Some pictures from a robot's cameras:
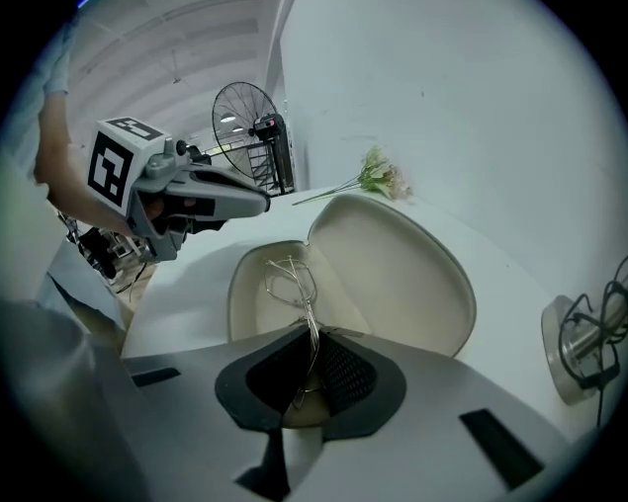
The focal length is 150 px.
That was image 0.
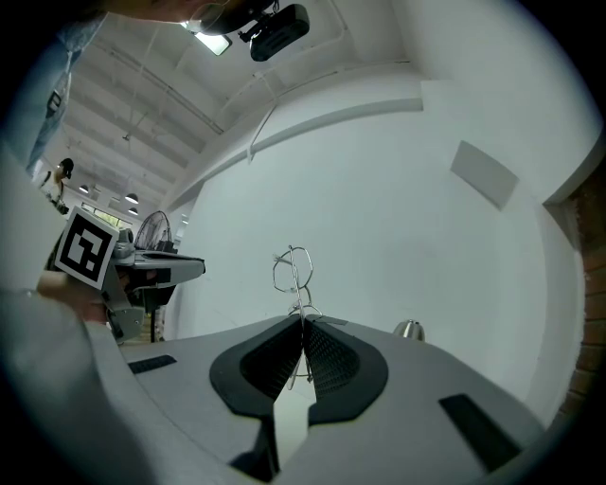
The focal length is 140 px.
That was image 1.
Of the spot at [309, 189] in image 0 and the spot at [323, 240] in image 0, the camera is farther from the spot at [309, 189] in image 0.
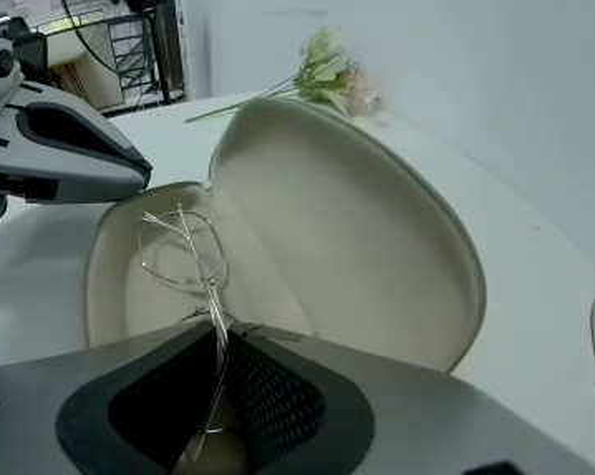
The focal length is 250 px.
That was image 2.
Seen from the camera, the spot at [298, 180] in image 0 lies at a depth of 1.61 metres.
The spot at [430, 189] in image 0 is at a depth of 0.28 metres.
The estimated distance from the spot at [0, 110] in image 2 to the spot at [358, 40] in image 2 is 0.48 metres.
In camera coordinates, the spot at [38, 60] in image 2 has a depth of 0.81 metres.
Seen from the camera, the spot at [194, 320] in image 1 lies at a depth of 0.78 metres.
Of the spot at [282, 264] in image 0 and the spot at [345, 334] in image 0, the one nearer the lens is the spot at [345, 334] in image 0.
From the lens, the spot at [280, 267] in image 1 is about 0.56 metres away.
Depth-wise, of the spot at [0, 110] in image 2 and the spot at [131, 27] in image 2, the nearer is the spot at [0, 110] in image 2.
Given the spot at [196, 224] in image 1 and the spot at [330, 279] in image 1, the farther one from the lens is the spot at [196, 224] in image 1.
